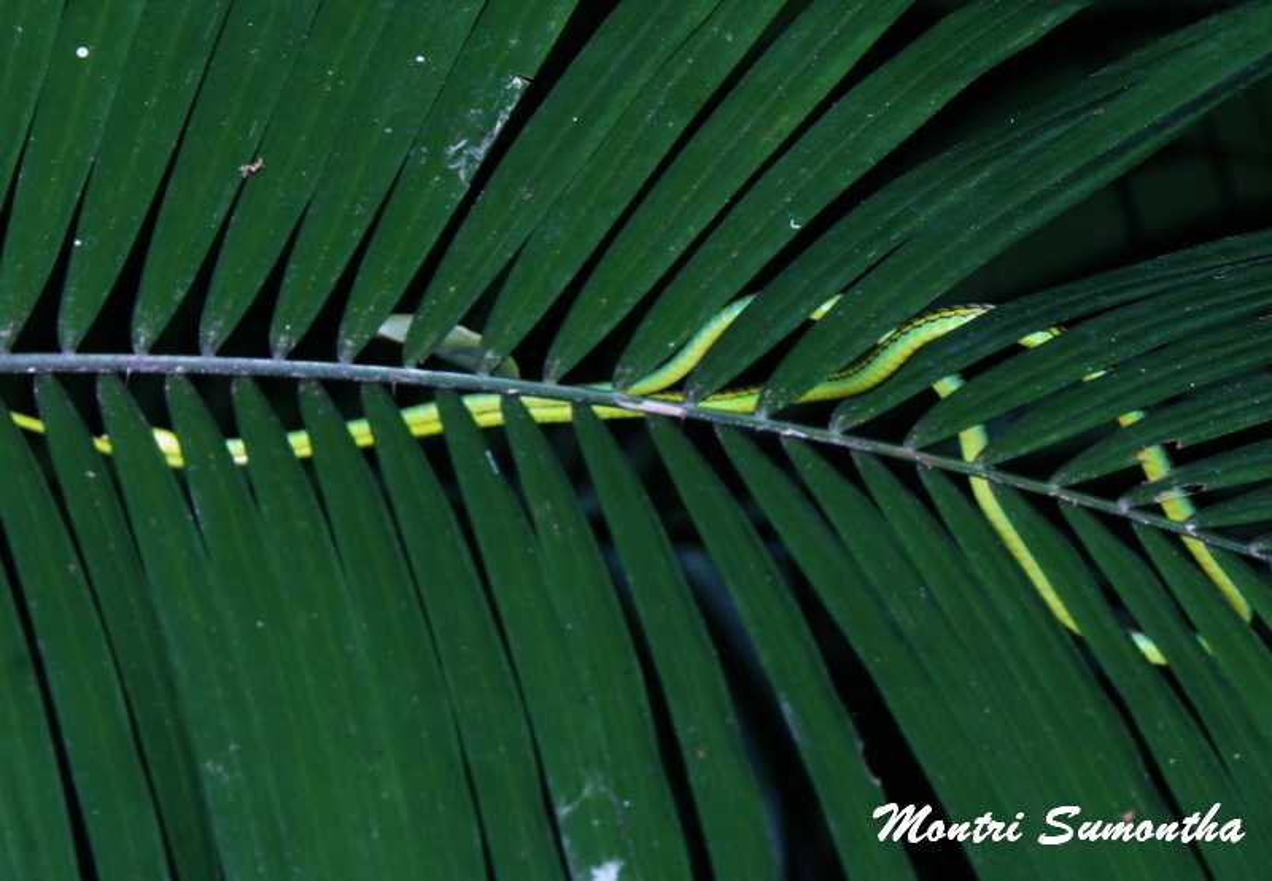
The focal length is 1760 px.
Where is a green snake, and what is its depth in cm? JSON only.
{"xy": [748, 403], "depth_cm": 57.4}
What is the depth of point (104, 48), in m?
0.49
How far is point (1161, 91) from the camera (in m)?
0.48
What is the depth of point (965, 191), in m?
0.49
